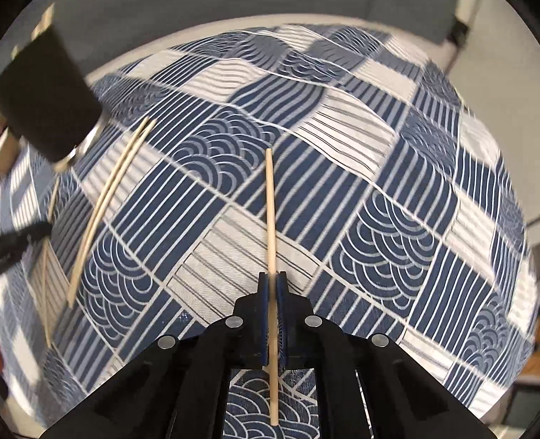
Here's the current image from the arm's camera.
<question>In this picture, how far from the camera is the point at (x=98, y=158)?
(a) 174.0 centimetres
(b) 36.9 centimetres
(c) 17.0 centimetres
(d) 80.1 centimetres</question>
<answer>(c)</answer>
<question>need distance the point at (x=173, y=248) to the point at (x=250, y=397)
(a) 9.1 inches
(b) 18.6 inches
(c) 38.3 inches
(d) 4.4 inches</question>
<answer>(d)</answer>
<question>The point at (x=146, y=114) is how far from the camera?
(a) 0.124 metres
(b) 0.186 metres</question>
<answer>(b)</answer>
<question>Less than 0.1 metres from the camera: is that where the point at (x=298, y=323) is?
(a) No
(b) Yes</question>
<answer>(b)</answer>
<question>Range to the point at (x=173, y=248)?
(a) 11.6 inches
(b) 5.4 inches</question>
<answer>(b)</answer>
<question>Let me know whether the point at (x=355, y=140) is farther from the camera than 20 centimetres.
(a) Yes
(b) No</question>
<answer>(b)</answer>
